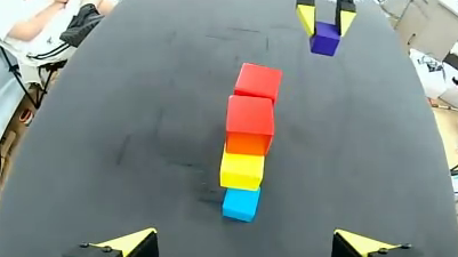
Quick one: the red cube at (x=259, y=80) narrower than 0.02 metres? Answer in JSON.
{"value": false}
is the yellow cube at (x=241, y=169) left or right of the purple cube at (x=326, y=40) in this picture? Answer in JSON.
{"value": "left"}
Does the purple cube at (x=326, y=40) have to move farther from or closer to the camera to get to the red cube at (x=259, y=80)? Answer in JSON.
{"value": "closer"}
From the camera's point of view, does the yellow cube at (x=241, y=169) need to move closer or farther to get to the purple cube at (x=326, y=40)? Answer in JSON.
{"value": "farther"}
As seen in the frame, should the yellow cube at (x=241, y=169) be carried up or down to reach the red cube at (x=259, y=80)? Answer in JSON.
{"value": "up"}
